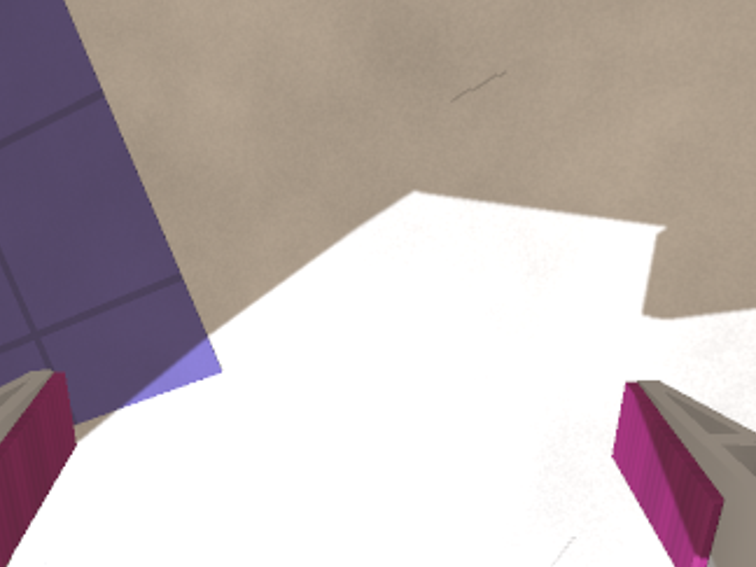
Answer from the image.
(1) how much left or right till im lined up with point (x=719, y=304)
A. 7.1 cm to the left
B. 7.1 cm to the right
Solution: B
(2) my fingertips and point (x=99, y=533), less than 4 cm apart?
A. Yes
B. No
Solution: B
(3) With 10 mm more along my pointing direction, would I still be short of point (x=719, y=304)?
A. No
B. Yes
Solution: B
